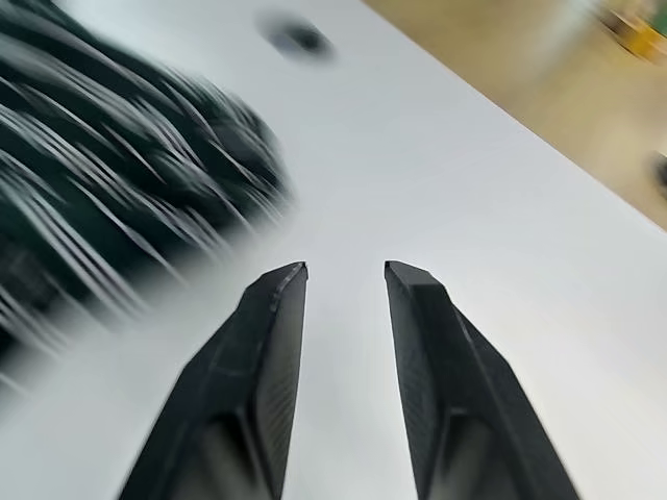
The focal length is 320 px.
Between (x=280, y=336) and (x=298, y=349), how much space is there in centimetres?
1.8

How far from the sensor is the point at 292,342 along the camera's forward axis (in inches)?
3.04

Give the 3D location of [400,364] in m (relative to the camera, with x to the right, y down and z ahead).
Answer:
(0.016, 0.024, 0.077)

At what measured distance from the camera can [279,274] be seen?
0.269 feet

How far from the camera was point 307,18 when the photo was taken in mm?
312

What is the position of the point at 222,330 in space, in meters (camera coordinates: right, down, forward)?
(-0.023, 0.013, 0.064)

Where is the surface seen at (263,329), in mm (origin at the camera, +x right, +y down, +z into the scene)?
(-15, 13, 64)

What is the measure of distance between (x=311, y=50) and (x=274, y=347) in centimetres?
31.0

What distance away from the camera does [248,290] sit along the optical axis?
0.244 feet

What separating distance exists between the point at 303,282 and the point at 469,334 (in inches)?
1.87

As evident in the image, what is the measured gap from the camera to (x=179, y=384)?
59 millimetres

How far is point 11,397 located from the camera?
0.118 meters

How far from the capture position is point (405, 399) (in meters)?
0.071

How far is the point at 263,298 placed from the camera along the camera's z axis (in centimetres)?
7.1

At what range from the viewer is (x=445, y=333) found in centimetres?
6.3
